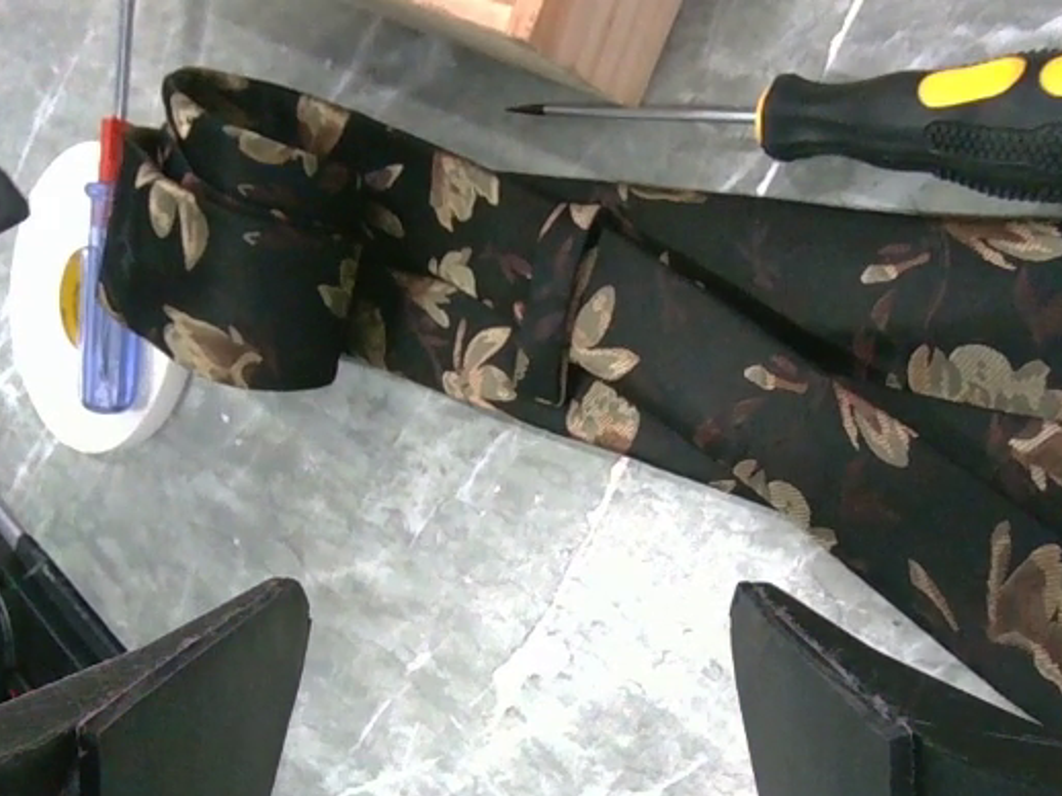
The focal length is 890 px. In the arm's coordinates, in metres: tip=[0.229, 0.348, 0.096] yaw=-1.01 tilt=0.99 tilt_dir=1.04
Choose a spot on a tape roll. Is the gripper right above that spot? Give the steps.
Tape roll: at (44, 308)
Where the gripper would land: (727, 556)
Offset right in the picture: about -0.298 m
Offset up in the picture: about 0.087 m
Picture right, in the arm's axes = (cos(yaw), sin(yaw)) = (cos(-1.01), sin(-1.01)) = (0.532, -0.847)
Picture up, in the arm's axes = (-sin(yaw), cos(yaw)) = (0.847, 0.532)
Move = offset right * picture right + offset up * picture up = -0.298 * (0.532, -0.847) + 0.087 * (0.847, 0.532) = (-0.085, 0.299) m
Goal = tip + move = (0.229, 0.348) + (-0.085, 0.299) = (0.144, 0.647) m
Length of the move = sqrt((-0.085)^2 + 0.299^2) = 0.311 m
Lined up (within 0.02 m)? 0.311 >= 0.02, so no
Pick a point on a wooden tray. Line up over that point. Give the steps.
Wooden tray: at (587, 42)
Where the gripper would land: (727, 556)
Offset right in the picture: about -0.018 m
Offset up in the picture: about 0.115 m
Picture right, in the arm's axes = (cos(yaw), sin(yaw)) = (cos(-1.01), sin(-1.01)) = (0.532, -0.847)
Picture up, in the arm's axes = (-sin(yaw), cos(yaw)) = (0.847, 0.532)
Move = offset right * picture right + offset up * picture up = -0.018 * (0.532, -0.847) + 0.115 * (0.847, 0.532) = (0.088, 0.076) m
Goal = tip + move = (0.229, 0.348) + (0.088, 0.076) = (0.317, 0.424) m
Length of the move = sqrt(0.088^2 + 0.076^2) = 0.116 m
Lined up to begin with (within 0.02 m)? 0.116 >= 0.02, so no
